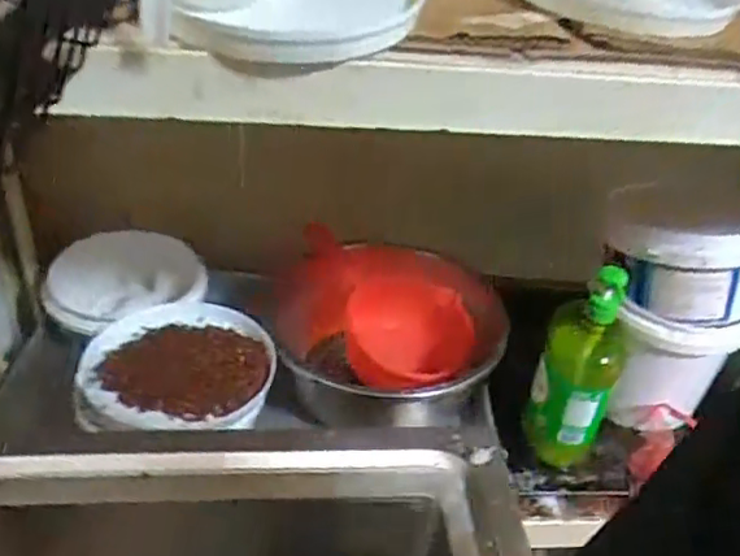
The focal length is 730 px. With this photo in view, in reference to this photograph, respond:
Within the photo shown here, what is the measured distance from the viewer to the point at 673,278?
86.0 centimetres

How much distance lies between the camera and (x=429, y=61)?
526mm

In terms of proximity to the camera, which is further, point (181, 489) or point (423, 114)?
point (181, 489)

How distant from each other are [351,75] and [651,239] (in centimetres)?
48.0

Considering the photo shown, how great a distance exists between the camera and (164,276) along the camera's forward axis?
109.6 centimetres

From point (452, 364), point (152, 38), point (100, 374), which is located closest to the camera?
point (152, 38)

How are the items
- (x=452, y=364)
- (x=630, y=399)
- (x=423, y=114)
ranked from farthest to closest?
(x=452, y=364) > (x=630, y=399) > (x=423, y=114)

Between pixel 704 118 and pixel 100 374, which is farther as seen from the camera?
pixel 100 374

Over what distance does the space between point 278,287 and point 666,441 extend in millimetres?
549

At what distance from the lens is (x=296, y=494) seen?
696 mm

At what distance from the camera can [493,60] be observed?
20.78 inches

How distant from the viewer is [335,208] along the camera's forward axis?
30.16 inches

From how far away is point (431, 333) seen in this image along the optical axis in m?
1.064

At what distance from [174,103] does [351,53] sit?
130 millimetres

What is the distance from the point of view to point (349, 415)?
926mm

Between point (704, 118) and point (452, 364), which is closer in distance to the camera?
point (704, 118)

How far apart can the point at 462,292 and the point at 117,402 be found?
18.72 inches

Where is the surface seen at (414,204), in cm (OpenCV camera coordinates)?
(4.5, -7.4, 73.5)

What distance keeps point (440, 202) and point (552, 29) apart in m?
0.209

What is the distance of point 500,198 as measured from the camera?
0.751 m

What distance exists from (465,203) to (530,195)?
0.077m

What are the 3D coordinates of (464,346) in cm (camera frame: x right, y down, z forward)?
(14.0, 10.1, 108.5)

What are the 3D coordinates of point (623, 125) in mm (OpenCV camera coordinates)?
(194, -117, 558)
